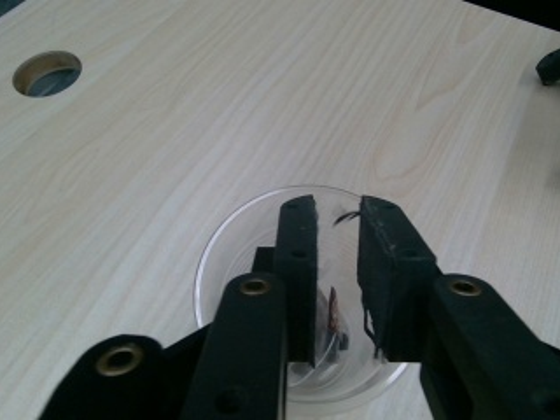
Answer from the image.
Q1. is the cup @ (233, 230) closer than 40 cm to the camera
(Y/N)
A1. Y

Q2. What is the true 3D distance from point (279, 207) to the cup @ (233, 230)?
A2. 3.1 cm

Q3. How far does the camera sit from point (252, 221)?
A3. 23.3 cm

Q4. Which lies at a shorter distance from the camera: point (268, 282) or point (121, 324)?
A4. point (268, 282)

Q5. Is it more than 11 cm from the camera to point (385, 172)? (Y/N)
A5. Y

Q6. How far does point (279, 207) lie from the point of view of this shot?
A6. 23.7 cm

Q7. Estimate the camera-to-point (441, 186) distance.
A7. 24.1 cm

